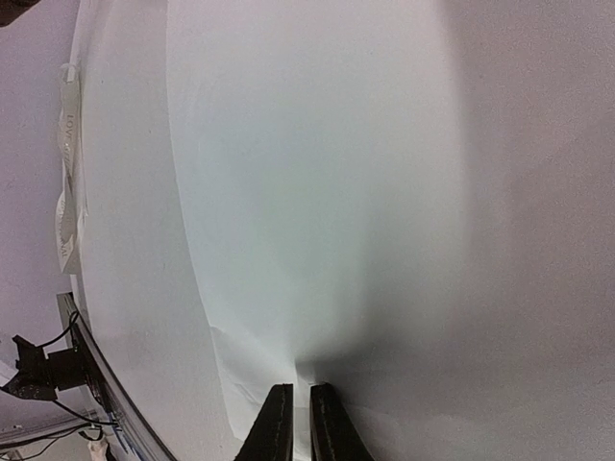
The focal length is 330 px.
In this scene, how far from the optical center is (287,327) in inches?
4.03

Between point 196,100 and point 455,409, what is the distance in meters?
0.141

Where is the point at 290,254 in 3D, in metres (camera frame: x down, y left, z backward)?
(0.007, 0.003, -0.098)

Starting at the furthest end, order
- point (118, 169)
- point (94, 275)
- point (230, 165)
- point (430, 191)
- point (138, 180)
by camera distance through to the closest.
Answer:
point (94, 275), point (118, 169), point (138, 180), point (230, 165), point (430, 191)

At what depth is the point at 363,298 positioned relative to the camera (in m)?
0.081

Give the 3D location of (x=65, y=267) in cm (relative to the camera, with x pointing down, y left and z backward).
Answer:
(5.8, 37.7, -43.8)

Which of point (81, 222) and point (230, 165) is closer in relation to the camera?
point (230, 165)

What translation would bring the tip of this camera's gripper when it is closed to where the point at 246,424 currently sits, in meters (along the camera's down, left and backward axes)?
(0.035, 0.026, -0.035)

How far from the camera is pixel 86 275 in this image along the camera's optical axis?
38.3 cm

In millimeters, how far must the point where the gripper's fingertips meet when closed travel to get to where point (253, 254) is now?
50

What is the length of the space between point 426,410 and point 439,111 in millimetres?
71

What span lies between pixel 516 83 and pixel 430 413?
7.7 cm

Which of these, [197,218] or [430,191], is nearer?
[430,191]

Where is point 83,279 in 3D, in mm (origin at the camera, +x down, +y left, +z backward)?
(72, 321, -414)

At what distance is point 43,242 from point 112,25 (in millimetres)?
464

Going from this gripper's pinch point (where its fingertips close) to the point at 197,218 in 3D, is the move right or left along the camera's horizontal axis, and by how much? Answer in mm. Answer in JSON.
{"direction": "left", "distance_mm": 46}

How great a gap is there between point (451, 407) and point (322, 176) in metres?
0.067

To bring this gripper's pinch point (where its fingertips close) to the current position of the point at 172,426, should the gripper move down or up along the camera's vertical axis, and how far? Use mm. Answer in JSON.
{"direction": "down", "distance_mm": 101}

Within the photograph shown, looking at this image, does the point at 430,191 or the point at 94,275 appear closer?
the point at 430,191

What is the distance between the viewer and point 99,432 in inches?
23.15

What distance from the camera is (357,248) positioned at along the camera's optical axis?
0.081 metres

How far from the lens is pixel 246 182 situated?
0.109 m

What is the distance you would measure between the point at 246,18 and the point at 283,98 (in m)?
0.041

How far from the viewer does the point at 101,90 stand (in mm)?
255

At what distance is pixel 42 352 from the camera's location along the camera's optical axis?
1.237ft

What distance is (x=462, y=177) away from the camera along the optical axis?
0.061 metres

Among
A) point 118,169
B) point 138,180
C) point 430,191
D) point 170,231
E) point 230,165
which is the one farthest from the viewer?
point 118,169
